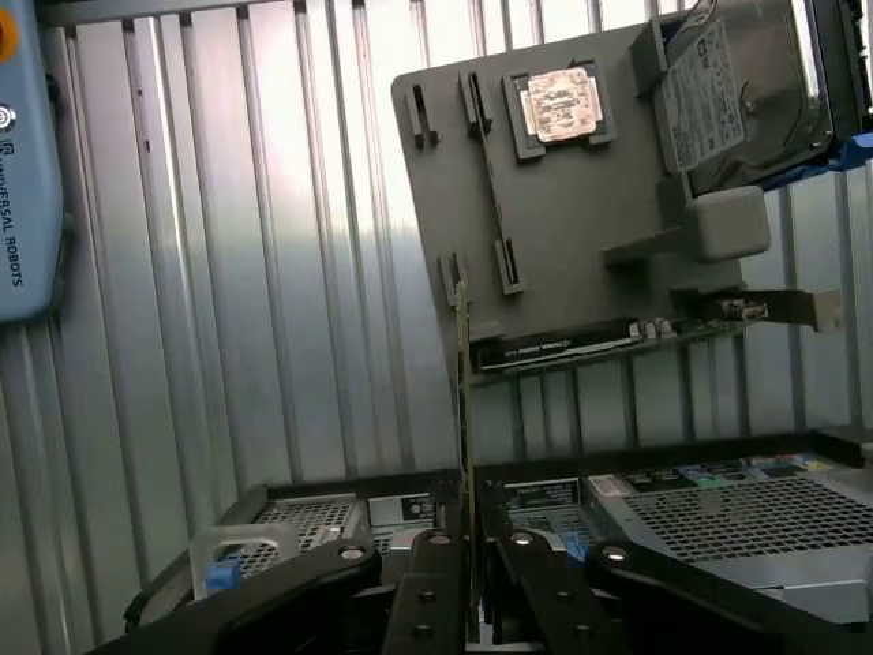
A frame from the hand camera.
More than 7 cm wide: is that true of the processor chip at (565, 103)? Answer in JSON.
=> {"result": false}
